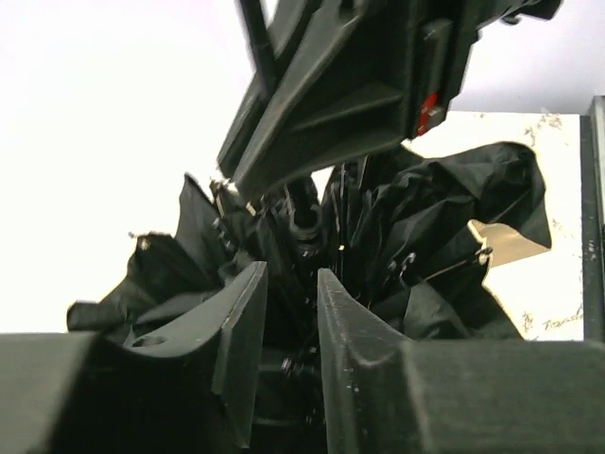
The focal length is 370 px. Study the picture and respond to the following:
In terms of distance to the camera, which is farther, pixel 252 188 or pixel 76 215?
pixel 76 215

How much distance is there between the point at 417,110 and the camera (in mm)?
155

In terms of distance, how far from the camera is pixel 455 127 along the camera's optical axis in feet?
2.396

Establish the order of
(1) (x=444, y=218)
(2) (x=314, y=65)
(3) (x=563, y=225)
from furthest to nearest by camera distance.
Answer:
1. (3) (x=563, y=225)
2. (1) (x=444, y=218)
3. (2) (x=314, y=65)

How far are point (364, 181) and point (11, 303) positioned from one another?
21.06 inches

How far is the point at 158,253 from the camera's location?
28.4 centimetres

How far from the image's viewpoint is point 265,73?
13.7 cm

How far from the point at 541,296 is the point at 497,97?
17.11 inches

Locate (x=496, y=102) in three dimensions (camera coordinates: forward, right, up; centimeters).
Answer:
(74.3, 38.8, 26.1)

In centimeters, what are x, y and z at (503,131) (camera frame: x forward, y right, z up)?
(69.3, 37.4, 18.8)

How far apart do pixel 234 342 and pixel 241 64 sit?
36.83 inches

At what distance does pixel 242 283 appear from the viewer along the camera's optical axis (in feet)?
0.393

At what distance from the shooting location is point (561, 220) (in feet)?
1.818

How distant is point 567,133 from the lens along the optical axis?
65.3cm

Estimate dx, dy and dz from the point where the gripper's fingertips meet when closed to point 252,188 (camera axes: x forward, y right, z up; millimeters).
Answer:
(4, -15, 36)

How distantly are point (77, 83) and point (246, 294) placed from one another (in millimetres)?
621

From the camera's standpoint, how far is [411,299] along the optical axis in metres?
0.205

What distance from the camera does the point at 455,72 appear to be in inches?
5.87

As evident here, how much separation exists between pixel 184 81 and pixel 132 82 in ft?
0.434

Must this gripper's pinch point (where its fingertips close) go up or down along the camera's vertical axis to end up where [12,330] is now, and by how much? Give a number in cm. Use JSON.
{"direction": "down", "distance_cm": 12.4}

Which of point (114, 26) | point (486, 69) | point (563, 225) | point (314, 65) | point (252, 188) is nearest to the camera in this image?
point (314, 65)

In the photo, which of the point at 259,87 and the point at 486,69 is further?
the point at 486,69

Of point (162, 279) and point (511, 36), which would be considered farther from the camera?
point (511, 36)

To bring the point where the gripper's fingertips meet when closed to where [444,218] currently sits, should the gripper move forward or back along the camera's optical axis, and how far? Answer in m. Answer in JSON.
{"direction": "forward", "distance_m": 0.121}

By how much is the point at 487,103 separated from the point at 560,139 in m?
0.163

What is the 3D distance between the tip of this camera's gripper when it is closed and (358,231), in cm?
13.7

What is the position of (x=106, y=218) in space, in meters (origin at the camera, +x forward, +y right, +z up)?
(0.639, -0.346, 0.022)
